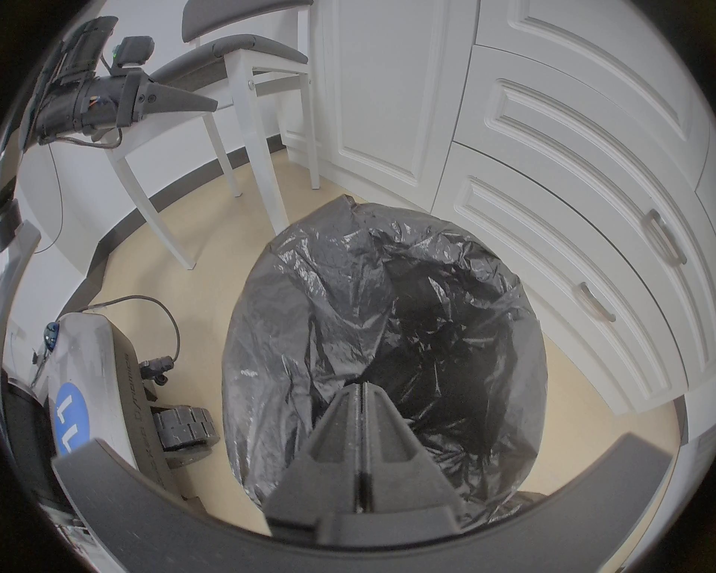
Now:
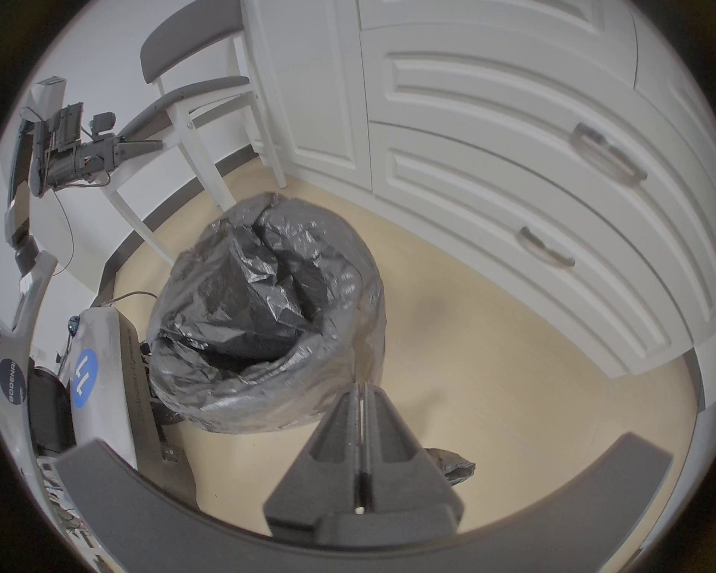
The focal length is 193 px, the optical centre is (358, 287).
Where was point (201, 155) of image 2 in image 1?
[256, 128]
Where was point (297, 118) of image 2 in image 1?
[354, 116]
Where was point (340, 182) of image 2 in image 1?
[390, 196]
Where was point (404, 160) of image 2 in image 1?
[481, 192]
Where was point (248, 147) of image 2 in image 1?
[277, 137]
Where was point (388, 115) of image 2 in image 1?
[479, 142]
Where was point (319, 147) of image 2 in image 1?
[375, 154]
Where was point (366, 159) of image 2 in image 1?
[435, 179]
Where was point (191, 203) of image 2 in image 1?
[204, 188]
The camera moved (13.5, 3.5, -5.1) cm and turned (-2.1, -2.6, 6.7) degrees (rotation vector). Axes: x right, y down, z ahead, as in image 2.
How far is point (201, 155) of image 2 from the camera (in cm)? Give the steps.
In image 1: (256, 128)
Lens distortion: too large to triangulate
Depth by eye ≈ 25.2 cm
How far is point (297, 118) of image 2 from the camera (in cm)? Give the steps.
In image 1: (354, 116)
Lens distortion: too large to triangulate
Depth by eye ≈ 44.2 cm
